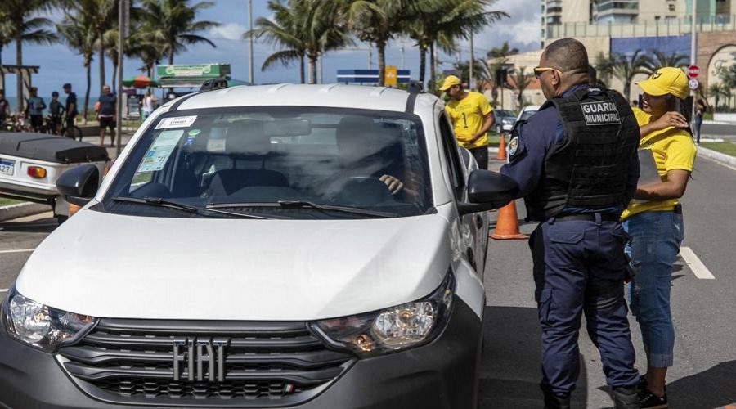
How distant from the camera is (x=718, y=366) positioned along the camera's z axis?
585 cm

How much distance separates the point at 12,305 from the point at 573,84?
8.22 feet

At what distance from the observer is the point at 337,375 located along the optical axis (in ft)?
10.6

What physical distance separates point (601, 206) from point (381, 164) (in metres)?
1.01

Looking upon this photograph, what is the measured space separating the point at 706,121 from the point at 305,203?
75.3 m

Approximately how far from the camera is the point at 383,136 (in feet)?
15.4

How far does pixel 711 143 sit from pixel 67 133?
71.8 ft

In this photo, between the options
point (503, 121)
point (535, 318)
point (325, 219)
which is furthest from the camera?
point (503, 121)

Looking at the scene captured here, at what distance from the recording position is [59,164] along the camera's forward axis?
10.6m

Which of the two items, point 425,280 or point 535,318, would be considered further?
point 535,318

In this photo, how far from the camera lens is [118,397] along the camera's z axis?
10.6ft

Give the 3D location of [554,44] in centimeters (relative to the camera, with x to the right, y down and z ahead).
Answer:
(84, -72, 438)

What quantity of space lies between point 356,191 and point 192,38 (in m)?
65.7

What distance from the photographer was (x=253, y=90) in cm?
523

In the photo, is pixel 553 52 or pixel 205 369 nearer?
pixel 205 369

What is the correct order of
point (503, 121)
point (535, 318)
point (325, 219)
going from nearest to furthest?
1. point (325, 219)
2. point (535, 318)
3. point (503, 121)

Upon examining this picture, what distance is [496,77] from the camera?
3300 centimetres

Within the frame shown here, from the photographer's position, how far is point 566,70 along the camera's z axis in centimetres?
435

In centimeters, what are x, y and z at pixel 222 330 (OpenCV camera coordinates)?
(-48, 41, 322)

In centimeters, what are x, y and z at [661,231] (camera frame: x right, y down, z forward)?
(145, 14, 482)

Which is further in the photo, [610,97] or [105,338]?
[610,97]

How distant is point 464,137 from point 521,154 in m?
6.56

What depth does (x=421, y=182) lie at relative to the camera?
445 cm
